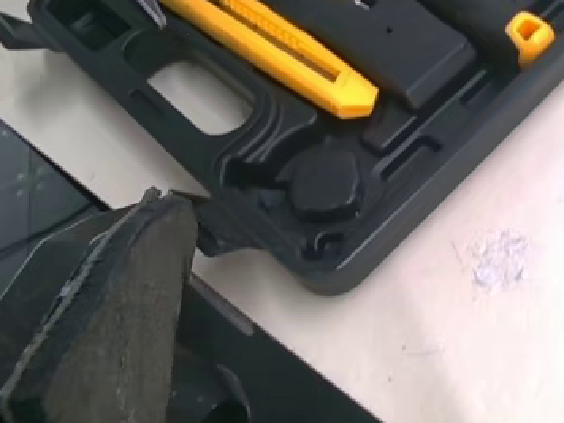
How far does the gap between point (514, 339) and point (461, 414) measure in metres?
0.031

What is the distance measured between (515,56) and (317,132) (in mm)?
87

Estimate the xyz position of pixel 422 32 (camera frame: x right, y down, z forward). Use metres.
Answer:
(0.060, -0.077, 0.258)

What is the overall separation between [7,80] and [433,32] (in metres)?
0.229

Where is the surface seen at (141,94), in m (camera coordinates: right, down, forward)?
(-0.059, -0.051, 0.275)

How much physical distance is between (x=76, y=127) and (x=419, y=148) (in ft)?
0.556

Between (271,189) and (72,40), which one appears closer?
(271,189)

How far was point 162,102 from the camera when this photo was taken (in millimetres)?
269

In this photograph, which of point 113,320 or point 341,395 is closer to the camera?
point 113,320

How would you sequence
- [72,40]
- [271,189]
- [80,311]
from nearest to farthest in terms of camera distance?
[80,311], [271,189], [72,40]

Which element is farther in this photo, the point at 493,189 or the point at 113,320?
the point at 493,189

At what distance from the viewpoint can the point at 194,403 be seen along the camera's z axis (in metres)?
0.698

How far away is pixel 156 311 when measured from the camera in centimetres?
8.5

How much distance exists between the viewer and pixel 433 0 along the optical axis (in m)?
0.264

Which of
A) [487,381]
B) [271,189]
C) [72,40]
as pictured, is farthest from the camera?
[72,40]

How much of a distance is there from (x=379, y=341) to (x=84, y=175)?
15.7 cm

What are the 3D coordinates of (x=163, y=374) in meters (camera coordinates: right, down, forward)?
(-0.015, 0.021, 0.088)

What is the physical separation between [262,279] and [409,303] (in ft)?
0.189

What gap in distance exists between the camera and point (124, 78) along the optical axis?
28.2cm

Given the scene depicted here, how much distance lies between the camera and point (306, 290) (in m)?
0.241

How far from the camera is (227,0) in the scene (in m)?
0.294

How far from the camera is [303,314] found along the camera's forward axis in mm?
237

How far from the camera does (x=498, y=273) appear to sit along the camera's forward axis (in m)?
0.223
